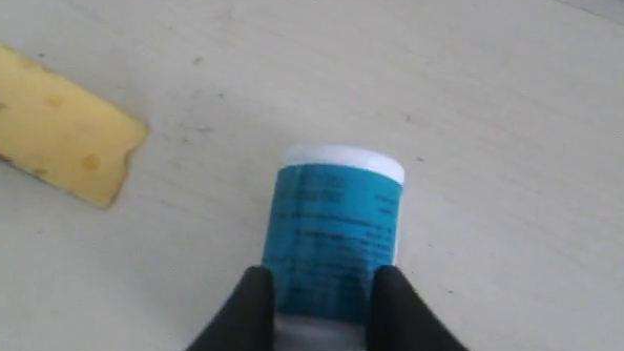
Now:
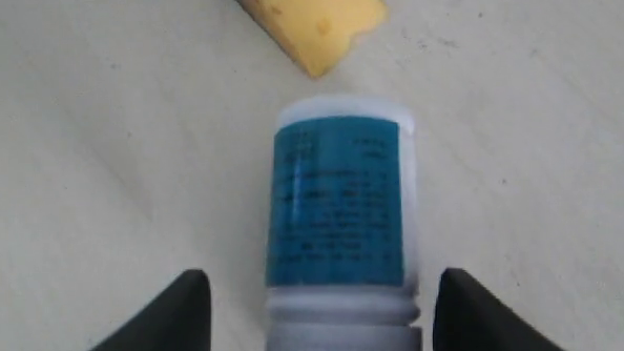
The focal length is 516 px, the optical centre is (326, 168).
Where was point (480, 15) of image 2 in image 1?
[221, 95]
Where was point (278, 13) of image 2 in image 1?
[43, 172]
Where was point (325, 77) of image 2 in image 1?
[115, 202]
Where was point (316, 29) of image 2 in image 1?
[86, 169]
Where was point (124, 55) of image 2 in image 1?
out of view
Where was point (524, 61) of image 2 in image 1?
[267, 118]
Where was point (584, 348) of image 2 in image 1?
hidden
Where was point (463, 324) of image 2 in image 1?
on the gripper
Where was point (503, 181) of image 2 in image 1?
hidden
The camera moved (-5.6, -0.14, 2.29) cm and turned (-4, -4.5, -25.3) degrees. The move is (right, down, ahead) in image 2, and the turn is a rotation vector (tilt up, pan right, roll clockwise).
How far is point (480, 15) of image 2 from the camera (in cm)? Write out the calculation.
Same point in image 1: (221, 95)
Lens distortion: small
Without the rotation = (221, 95) rotated by (4, 4.5, 25.3) degrees = (309, 30)
Disparity in x = 309 - 480 = -171 px
Pixels from centre = 309 - 326 = -17 px
Depth = (focal length · move right - pixels from centre · move ahead) / disparity = (516 · (-5.6) - (-17) · 2.29) / (-171) = (-2889.6 - (-38.93)) / (-171) = -2850.67 / (-171) = 16.7 cm
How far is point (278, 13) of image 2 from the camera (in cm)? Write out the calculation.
Same point in image 1: (43, 172)
Lens distortion: small
Without the rotation = (43, 172) rotated by (4, 4.5, 25.3) degrees = (122, 28)
Disparity in x = 122 - 278 = -156 px
Pixels from centre = 122 - 326 = -204 px
Depth = (focal length · move right - pixels from centre · move ahead) / disparity = (516 · (-5.6) - (-204) · 2.29) / (-156) = (-2889.6 - (-467.16)) / (-156) = -2422.44 / (-156) = 15.5 cm
